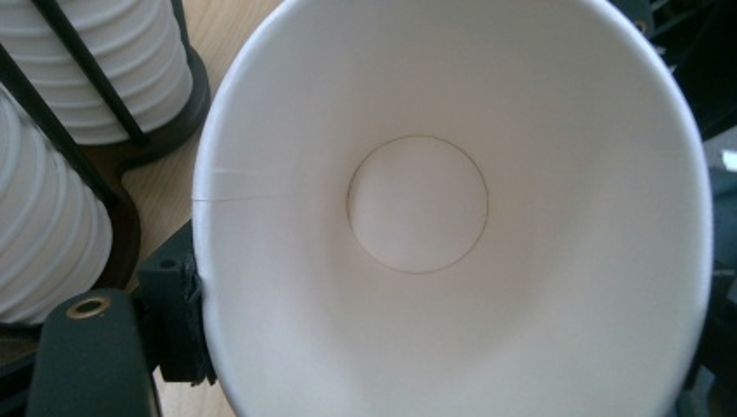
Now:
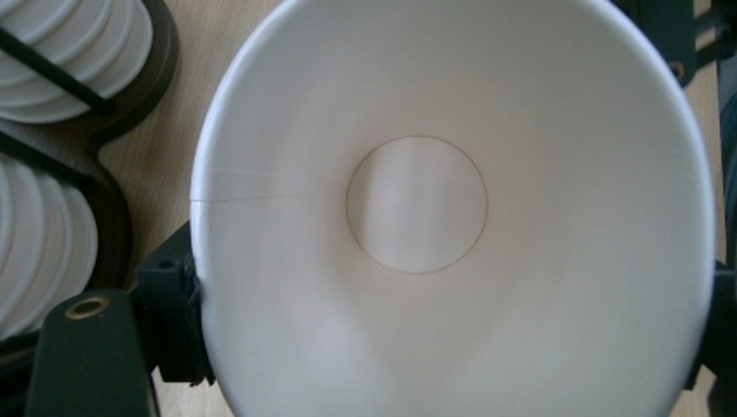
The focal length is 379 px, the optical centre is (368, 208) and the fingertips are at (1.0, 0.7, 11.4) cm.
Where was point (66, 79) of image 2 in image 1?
[123, 109]
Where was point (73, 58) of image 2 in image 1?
[132, 95]
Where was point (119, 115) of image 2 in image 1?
[150, 147]
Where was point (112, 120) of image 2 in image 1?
[143, 151]
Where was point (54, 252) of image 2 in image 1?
[78, 249]
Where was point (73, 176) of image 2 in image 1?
[104, 190]
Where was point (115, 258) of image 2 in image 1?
[123, 266]
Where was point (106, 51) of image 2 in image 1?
[158, 94]
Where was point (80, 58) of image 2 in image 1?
[138, 96]
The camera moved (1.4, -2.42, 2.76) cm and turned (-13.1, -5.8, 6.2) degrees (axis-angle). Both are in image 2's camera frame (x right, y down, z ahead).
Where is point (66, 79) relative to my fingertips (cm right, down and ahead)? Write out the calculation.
In image 1: (123, 109)
Lens distortion: small
With the camera's turn undone = (123, 109) rotated by (13.1, 5.8, -6.2) degrees = (144, 45)
Disparity in x = 144 - 66 = 78 px
Pixels from centre = 144 - 368 = -224 px
Depth = (focal length * move right - pixels from centre * move ahead) / disparity = (379 * 1.4 - (-224) * 2.76) / 78 = (530.6 - (-618.24)) / 78 = 1148.84 / 78 = 14.7 cm
Right of the camera: about -11.9 cm
Down from the camera: about -5.1 cm
Offset = (right, down, depth) - fingertips = (-11.9, -5.1, 14.7) - (1.0, 0.7, 11.4) = (-12.9, -5.8, 3.3) cm
Would closing now pinch that exact spot? no
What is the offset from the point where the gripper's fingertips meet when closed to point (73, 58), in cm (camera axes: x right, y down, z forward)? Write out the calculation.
In image 1: (132, 95)
Lens distortion: small
With the camera's turn undone = (132, 95) rotated by (13.1, 5.8, -6.2) degrees = (149, 29)
Disparity in x = 149 - 73 = 76 px
Pixels from centre = 149 - 368 = -219 px
Depth = (focal length * move right - pixels from centre * move ahead) / disparity = (379 * 1.4 - (-219) * 2.76) / 76 = (530.6 - (-604.44)) / 76 = 1135.04 / 76 = 14.9 cm
Right of the camera = (x - centre x) * depth / focal length = (73 - 368) * 14.9 / 379 = -11.6 cm
Down from the camera = (y - centre y) * depth / focal length = (58 - 208) * 14.9 / 379 = -5.9 cm
Offset = (right, down, depth) - fingertips = (-11.6, -5.9, 14.9) - (1.0, 0.7, 11.4) = (-12.6, -6.6, 3.5) cm
Would closing now pinch that exact spot? no
